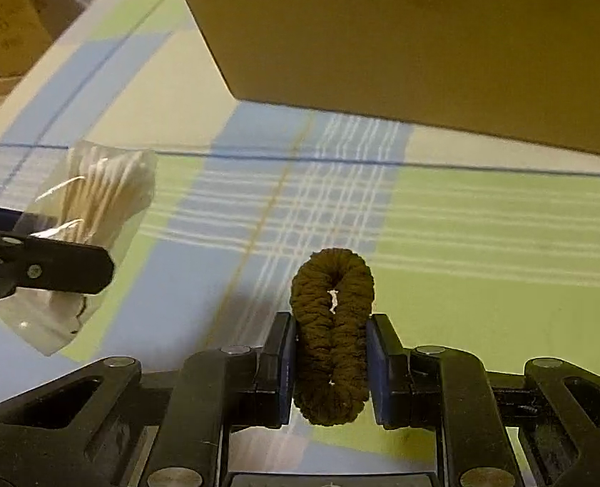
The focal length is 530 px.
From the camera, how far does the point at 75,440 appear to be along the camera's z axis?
6.6cm

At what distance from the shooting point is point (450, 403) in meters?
0.077

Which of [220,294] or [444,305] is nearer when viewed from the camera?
[444,305]

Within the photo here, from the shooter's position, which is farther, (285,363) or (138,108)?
(138,108)

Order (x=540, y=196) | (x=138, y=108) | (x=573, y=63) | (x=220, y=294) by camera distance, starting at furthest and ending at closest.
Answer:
1. (x=138, y=108)
2. (x=220, y=294)
3. (x=540, y=196)
4. (x=573, y=63)

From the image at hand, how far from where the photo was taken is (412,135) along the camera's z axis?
33.3 centimetres

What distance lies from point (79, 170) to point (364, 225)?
0.160 meters

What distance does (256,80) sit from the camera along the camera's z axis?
37.7cm

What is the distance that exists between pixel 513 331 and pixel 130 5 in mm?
592

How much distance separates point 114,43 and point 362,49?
0.368 metres

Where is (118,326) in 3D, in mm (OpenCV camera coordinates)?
(-110, 52, 310)

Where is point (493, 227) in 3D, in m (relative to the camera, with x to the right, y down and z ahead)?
(0.104, -0.007, 0.275)

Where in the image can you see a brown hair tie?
[334,335]

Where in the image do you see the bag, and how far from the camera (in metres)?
[95, 197], 0.207 metres

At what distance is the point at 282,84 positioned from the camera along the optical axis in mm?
368

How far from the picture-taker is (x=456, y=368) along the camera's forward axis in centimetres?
8.9

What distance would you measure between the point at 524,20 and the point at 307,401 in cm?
20.9

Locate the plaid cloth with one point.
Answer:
(511, 248)

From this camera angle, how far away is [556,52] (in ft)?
0.775

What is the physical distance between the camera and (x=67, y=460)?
6.1cm
